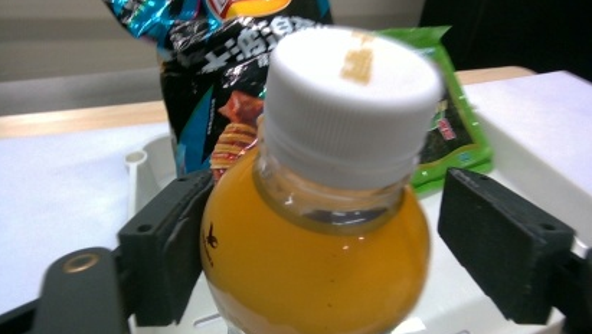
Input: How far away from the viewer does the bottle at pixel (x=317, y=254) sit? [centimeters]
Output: From the viewpoint of this photo, the bottle at pixel (x=317, y=254) is 6.5 centimeters away.
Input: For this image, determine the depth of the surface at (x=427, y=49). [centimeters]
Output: In camera coordinates, the surface at (x=427, y=49) has a depth of 31.1 centimeters.
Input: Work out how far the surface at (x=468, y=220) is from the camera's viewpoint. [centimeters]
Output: In camera coordinates, the surface at (x=468, y=220) has a depth of 8.6 centimeters.
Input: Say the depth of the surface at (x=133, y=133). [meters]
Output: The estimated depth of the surface at (x=133, y=133) from the camera is 0.300 meters.
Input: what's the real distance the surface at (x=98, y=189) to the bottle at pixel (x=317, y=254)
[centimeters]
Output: The distance of the surface at (x=98, y=189) from the bottle at pixel (x=317, y=254) is about 24.2 centimeters.
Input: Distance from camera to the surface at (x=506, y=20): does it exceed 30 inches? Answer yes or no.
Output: Yes.
